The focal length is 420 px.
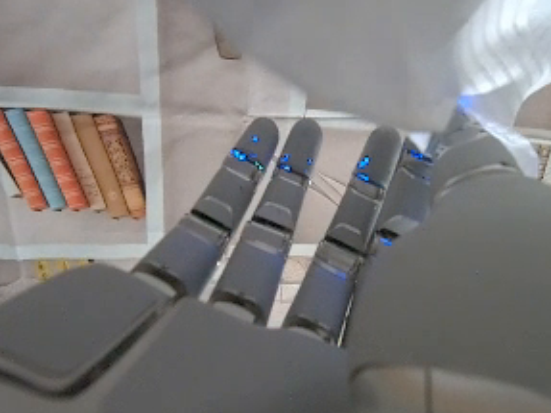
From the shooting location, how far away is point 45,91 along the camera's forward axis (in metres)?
0.423

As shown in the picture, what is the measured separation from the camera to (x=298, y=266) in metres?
0.529

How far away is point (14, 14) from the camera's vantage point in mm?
396

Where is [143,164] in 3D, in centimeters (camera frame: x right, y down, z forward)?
(-13.7, -4.0, 46.0)

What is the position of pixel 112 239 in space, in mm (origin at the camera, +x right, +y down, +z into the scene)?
(-179, 35, 488)

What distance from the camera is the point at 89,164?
0.454m

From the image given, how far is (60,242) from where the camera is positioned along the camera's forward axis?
18.97 inches

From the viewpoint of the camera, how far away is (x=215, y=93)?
44.2 cm

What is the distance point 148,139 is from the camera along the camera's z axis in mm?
451

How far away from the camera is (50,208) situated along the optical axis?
46.7 cm

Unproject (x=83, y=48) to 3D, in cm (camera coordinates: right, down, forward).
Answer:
(-17.4, -13.3, 41.3)

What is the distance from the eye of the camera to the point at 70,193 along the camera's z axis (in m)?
0.463
